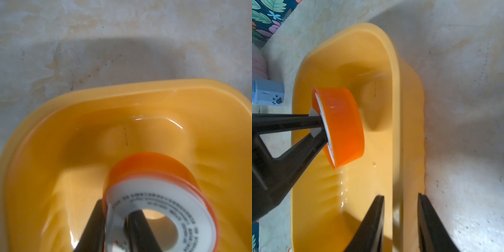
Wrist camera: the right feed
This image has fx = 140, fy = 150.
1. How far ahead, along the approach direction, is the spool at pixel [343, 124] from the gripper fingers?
Moving straight along its axis, the tool tip reaches the level of the spool at pixel [343, 124] after 4.9 centimetres.
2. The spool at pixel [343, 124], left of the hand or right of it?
Horizontally, the spool at pixel [343, 124] is offset from the gripper to the left.
